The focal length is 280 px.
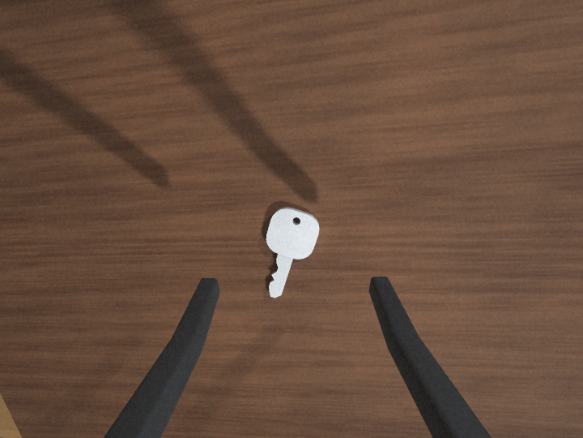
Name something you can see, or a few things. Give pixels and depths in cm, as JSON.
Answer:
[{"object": "key", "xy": [290, 242], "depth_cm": 14.5}]

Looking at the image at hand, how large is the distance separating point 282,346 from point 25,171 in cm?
17.6

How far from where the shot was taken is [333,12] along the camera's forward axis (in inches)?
4.55

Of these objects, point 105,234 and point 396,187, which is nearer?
point 396,187

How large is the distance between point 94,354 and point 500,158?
0.266 meters

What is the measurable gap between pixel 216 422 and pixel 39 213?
17.7 centimetres

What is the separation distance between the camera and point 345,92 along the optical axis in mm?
124

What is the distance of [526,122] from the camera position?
12.0 cm

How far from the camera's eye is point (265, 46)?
122 mm

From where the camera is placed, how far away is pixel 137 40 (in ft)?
0.416

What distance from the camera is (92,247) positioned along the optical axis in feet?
0.535

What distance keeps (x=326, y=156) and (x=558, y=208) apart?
111 mm

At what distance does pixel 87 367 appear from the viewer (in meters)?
0.193

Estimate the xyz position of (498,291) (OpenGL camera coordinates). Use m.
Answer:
(0.108, -0.038, -0.144)

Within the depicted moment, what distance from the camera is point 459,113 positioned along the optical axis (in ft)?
0.399

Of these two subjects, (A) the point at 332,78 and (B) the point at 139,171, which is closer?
(A) the point at 332,78

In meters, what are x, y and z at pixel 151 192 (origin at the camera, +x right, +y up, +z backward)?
(-0.075, 0.014, -0.148)

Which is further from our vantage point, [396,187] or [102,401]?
[102,401]
